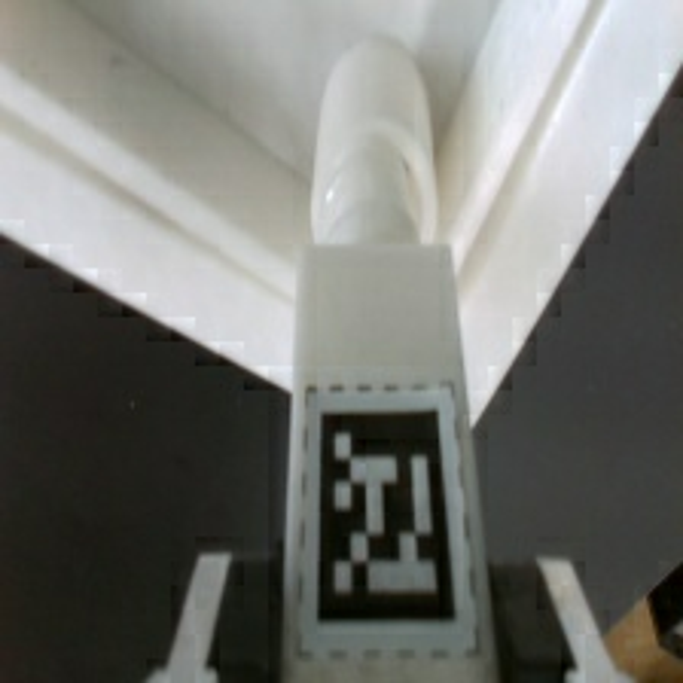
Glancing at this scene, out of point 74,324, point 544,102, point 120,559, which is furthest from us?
point 120,559

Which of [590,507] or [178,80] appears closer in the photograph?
[178,80]

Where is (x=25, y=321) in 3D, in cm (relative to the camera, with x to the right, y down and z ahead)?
(-12.2, -0.3, 18.4)

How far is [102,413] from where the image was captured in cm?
20.3

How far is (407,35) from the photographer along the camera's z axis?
0.136 metres

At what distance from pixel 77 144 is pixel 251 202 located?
0.144 feet

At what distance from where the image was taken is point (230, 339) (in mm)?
143

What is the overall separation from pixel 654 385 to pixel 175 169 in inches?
7.01

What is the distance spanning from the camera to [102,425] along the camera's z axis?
20.6 centimetres

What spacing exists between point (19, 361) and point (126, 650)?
0.136 meters

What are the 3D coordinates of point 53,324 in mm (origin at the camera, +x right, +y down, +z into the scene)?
(-112, -2, 184)

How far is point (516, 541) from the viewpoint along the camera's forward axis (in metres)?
0.229

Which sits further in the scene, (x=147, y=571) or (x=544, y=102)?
(x=147, y=571)

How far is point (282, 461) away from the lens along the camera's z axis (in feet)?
0.696

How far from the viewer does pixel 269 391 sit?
0.640ft

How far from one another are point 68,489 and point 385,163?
195mm

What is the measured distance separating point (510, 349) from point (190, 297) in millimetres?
92

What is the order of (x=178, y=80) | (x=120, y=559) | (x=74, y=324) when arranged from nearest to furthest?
(x=178, y=80)
(x=74, y=324)
(x=120, y=559)

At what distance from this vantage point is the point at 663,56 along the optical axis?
0.345 ft

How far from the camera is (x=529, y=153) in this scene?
0.385ft

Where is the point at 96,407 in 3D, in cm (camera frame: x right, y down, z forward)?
(-10.4, 1.7, 20.2)

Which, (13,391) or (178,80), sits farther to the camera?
(13,391)

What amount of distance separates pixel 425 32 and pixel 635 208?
7.9cm
